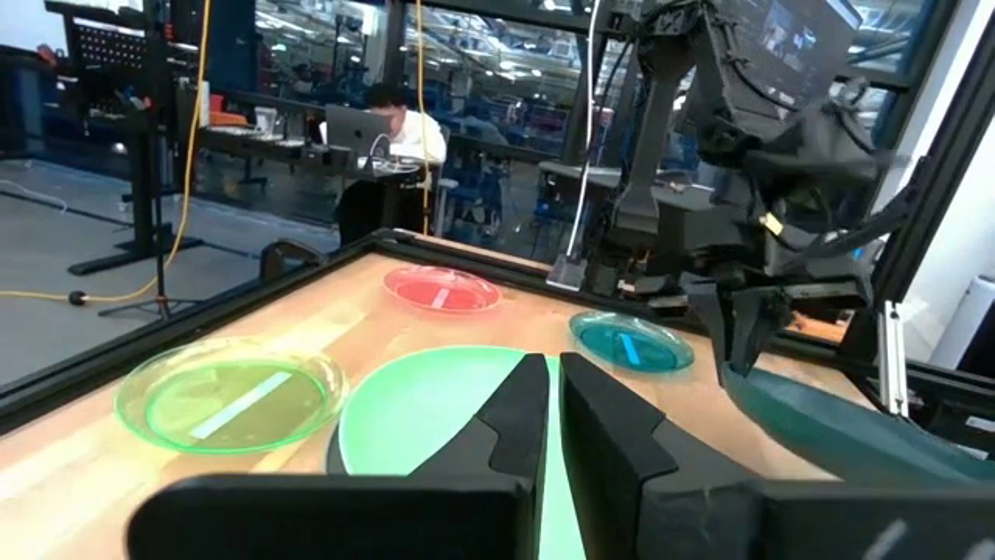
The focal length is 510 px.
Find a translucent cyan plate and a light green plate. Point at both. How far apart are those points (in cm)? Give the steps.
Translucent cyan plate: at (627, 341), depth ≈ 62.5 cm
Light green plate: at (415, 402), depth ≈ 37.5 cm
Difference in the image plane ≈ 22.0 cm
Depth difference = 62.5 - 37.5 = 25.0 cm
Distance = sqrt(difference in the image plane^2 + depth difference^2) = sqrt(22.0^2 + 25.0^2) = 33.3 cm
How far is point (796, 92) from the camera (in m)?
1.134
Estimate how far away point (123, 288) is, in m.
2.199
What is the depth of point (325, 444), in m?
0.350
